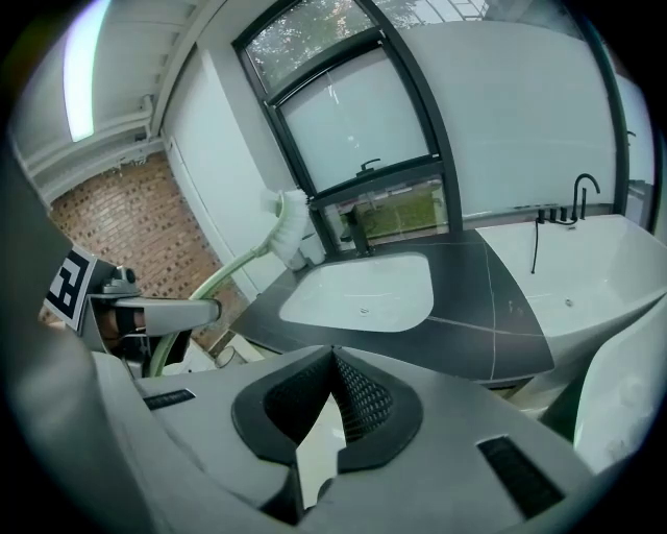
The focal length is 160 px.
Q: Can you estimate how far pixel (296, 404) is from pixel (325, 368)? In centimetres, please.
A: 2.9 cm
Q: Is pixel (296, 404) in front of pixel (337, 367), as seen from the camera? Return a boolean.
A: true
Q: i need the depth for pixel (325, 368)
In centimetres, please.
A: 8.9 cm
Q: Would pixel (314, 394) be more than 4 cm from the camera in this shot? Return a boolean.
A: true
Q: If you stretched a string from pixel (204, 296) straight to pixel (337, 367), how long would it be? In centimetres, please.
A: 16.1 cm
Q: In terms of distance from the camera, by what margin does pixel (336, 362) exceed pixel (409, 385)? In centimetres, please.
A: 3.7 cm
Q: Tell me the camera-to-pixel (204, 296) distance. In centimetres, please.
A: 14.8 cm
